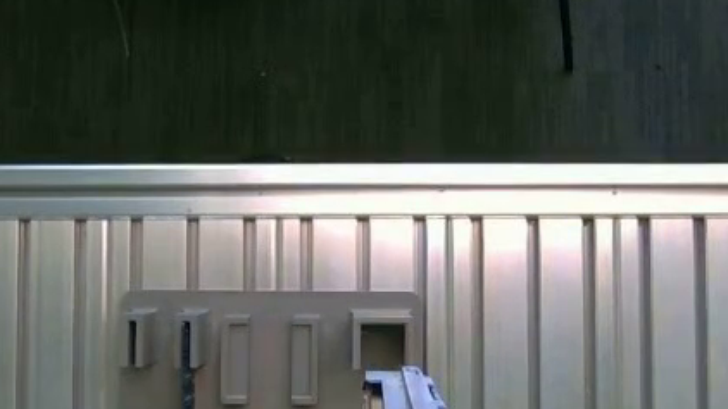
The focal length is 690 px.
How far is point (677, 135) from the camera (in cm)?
128.4
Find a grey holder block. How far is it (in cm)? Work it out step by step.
Pixel: (307, 325)
Edges: (305, 314), (305, 404)
Size in pixels = 404 - 314 = 90 px
True size ≈ 6.0 cm
Depth = focal length × true size / size in pixels = 690 × 6.0 / 90 = 46.0 cm
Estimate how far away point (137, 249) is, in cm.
47.5
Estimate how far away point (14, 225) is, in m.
0.474
